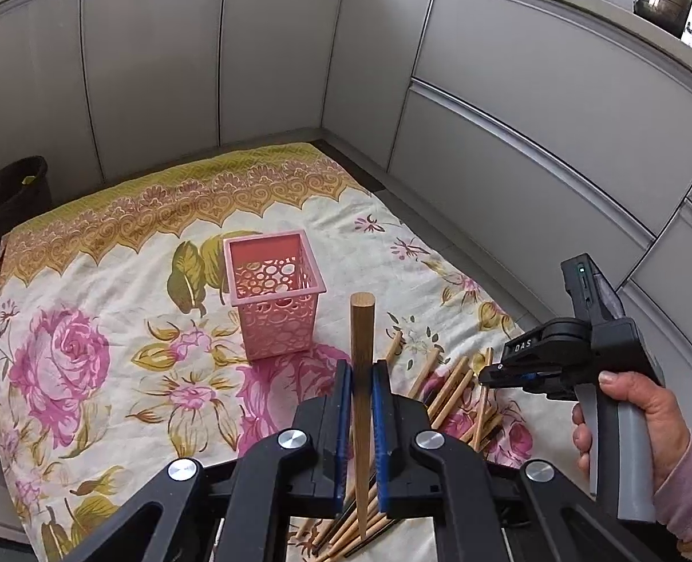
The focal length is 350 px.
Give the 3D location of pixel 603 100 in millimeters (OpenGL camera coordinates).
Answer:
(489, 353, -478)

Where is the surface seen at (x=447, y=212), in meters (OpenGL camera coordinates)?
(0.282, 0.192, -0.945)

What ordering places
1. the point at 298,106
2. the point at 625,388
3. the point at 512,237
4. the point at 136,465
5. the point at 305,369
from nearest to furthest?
the point at 625,388
the point at 136,465
the point at 305,369
the point at 512,237
the point at 298,106

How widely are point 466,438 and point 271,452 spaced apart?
29.0 centimetres

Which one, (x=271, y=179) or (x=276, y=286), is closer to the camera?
(x=276, y=286)

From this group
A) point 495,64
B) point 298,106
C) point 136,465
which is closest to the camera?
point 136,465

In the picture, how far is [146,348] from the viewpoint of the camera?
12.81 inches

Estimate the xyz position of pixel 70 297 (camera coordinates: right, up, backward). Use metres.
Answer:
(-0.338, -0.019, -0.335)

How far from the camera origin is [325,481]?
0.067 m

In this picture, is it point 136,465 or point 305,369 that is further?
point 305,369

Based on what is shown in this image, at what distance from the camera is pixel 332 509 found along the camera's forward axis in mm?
63

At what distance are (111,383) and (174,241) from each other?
0.207 m

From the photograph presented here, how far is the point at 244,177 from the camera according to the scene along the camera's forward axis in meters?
0.548

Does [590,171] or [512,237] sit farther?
[512,237]

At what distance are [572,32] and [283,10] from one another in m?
0.809

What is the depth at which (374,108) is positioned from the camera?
1008 mm

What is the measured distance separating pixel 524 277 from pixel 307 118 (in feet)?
3.044

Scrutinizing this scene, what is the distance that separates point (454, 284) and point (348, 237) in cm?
15.8

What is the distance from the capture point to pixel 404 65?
84.1 cm

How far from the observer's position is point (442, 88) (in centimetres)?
78.3

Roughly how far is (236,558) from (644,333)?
844mm

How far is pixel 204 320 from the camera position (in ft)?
1.191

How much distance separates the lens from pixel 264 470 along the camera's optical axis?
2.61 inches
